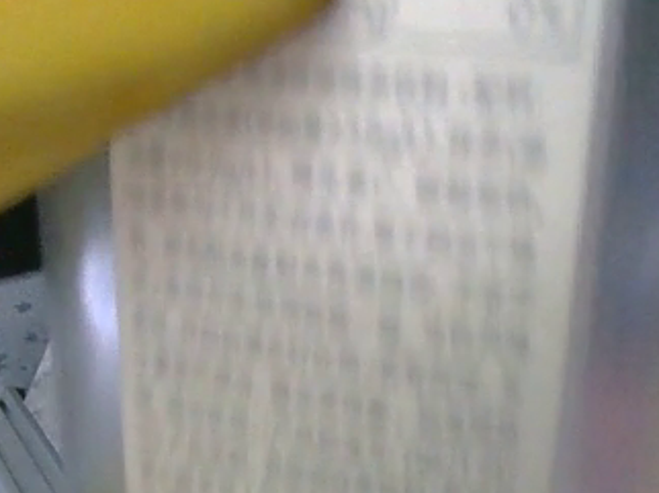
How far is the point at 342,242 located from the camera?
2.01 inches

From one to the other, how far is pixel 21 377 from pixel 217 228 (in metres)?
0.816

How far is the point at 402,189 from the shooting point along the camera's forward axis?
49 millimetres

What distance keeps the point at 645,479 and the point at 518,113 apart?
2.7cm

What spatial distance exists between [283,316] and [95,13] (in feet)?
0.071

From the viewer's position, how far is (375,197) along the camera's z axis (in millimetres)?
49

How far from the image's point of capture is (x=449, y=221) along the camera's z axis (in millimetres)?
48

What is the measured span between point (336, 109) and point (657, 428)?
3.0 centimetres

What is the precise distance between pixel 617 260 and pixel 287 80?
0.076ft

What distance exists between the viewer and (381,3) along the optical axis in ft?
0.154

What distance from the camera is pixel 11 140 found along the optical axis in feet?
0.154

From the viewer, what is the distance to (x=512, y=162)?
0.046 metres

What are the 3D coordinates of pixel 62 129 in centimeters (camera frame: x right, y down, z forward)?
(-1.5, -0.7, 4.9)

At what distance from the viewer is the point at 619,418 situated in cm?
4.9

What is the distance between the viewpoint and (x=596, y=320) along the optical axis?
0.154 feet

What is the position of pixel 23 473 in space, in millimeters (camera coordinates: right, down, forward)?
(-261, 197, 729)

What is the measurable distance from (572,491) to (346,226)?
2.2cm

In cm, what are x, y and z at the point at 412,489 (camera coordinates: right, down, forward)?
(0.6, 1.6, 5.2)
